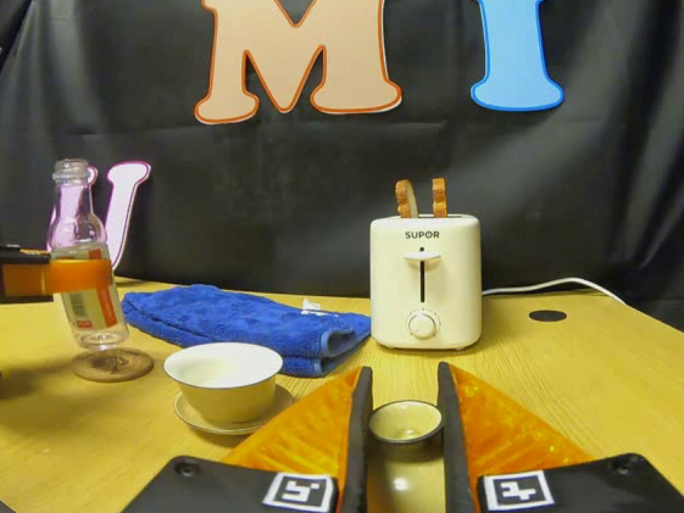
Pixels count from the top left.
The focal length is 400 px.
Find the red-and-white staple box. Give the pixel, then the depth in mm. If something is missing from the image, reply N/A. N/A
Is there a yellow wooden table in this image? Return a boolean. True
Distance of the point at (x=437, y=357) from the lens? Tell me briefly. About 418 millimeters.
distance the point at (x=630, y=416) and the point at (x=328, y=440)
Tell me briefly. Around 258 millimeters.
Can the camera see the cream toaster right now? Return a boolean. True
